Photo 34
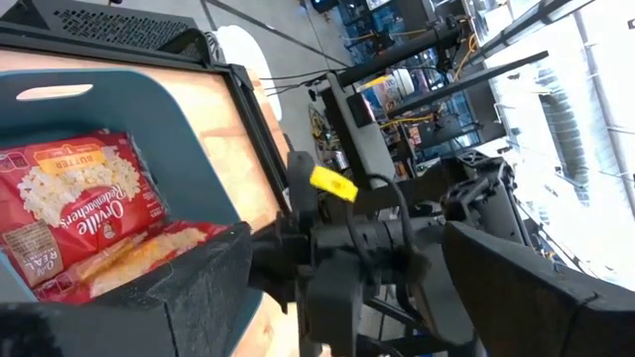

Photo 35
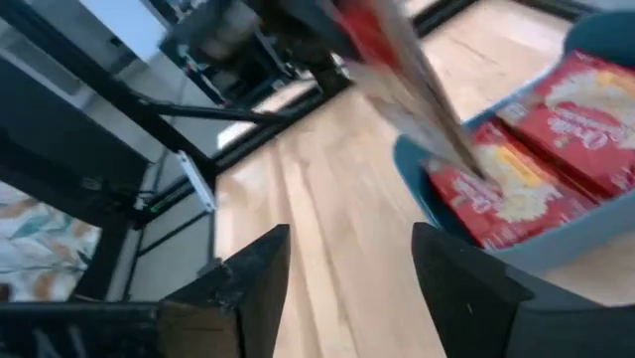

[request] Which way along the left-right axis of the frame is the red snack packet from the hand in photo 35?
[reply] right
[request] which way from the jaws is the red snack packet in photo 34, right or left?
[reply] left
